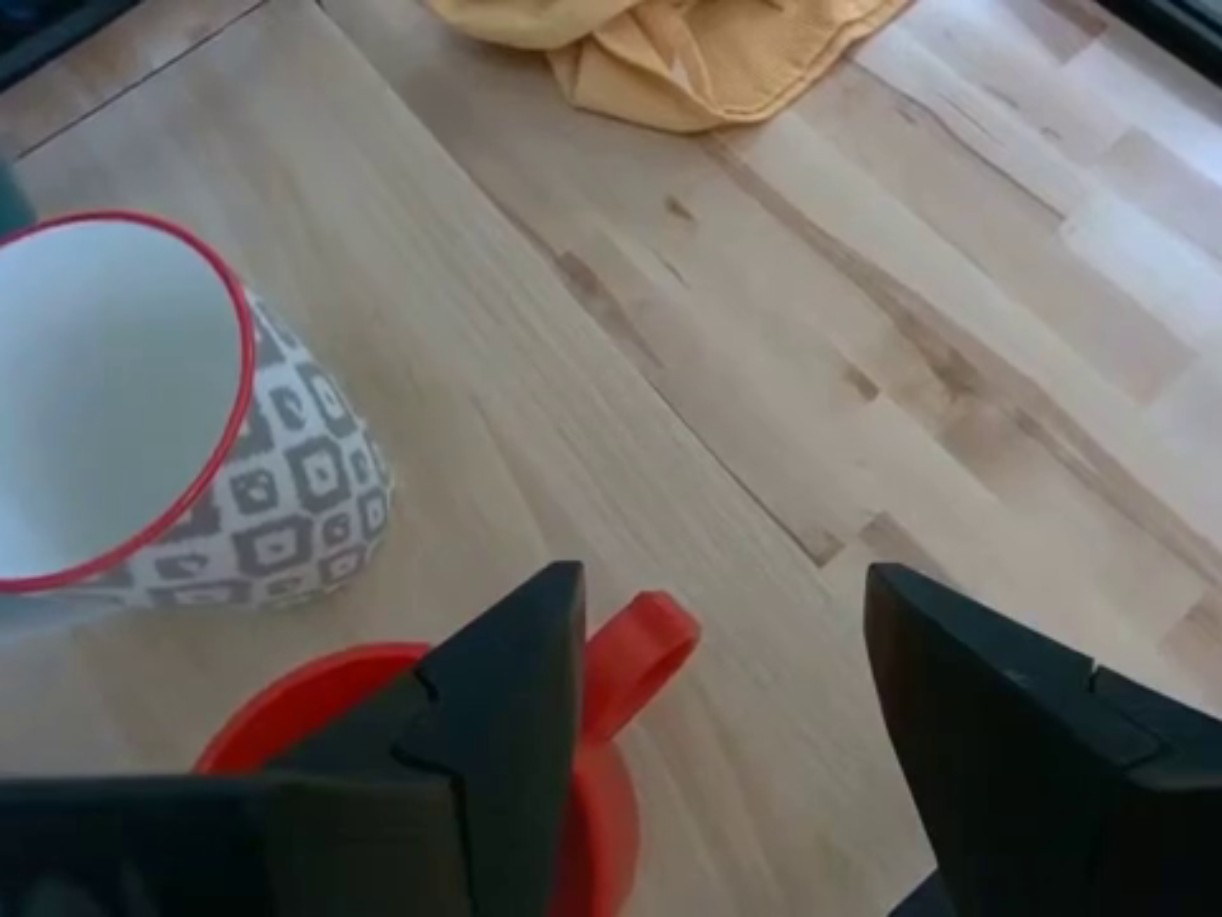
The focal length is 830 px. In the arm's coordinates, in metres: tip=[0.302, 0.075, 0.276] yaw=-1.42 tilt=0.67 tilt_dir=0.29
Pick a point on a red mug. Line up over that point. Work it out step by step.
Red mug: at (640, 648)
Going straight down, the gripper lands at: (759, 665)
Offset right in the picture ≈ -0.024 m
Offset up in the picture ≈ 0.000 m
Picture right, in the arm's axes = (cos(yaw), sin(yaw)) = (cos(-1.42), sin(-1.42)) = (0.150, -0.989)
Picture up, in the arm's axes = (-sin(yaw), cos(yaw)) = (0.989, 0.150)
Move = offset right × picture right + offset up × picture up = -0.024 × (0.150, -0.989) + 0.000 × (0.989, 0.150) = (-0.004, 0.024) m
Target = tip + move = (0.302, 0.075) + (-0.004, 0.024) = (0.298, 0.099) m
Distance to move = √((-0.004)² + 0.024²) = 0.024 m
Lined up before moving (within 0.02 m)? 0.024 ≥ 0.02, so no
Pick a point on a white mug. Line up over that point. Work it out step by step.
White mug: at (120, 459)
Going straight down, the gripper lands at: (759, 665)
Offset right in the picture ≈ -0.136 m
Offset up in the picture ≈ 0.038 m
Picture right, in the arm's axes = (cos(yaw), sin(yaw)) = (cos(-1.42), sin(-1.42)) = (0.150, -0.989)
Picture up, in the arm's axes = (-sin(yaw), cos(yaw)) = (0.989, 0.150)
Move = offset right × picture right + offset up × picture up = -0.136 × (0.150, -0.989) + 0.038 × (0.989, 0.150) = (0.017, 0.140) m
Target = tip + move = (0.302, 0.075) + (0.017, 0.140) = (0.319, 0.215) m
Distance to move = √(0.017² + 0.140²) = 0.141 m
Lined up before moving (within 0.02 m)? 0.141 ≥ 0.02, so no
